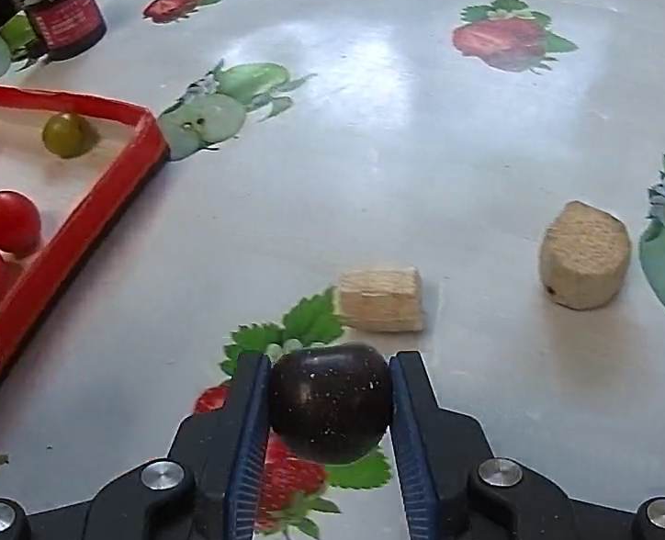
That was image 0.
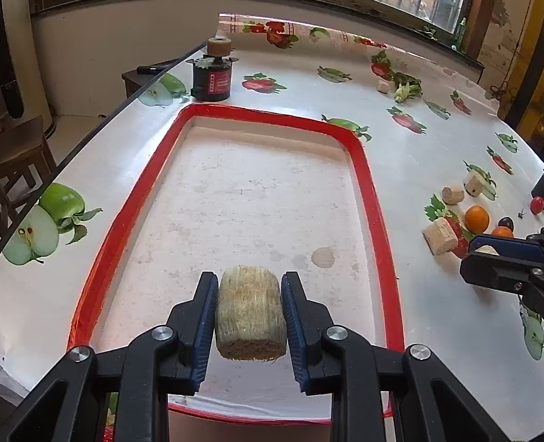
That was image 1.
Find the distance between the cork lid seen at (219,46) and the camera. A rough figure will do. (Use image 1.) 32 cm.
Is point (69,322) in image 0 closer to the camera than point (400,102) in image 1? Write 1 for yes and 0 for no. 1
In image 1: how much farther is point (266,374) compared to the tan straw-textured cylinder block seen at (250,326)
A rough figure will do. 6 cm.
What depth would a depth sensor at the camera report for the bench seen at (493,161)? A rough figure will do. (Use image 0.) 25 cm.
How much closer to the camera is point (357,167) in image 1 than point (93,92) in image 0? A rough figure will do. 6 cm.
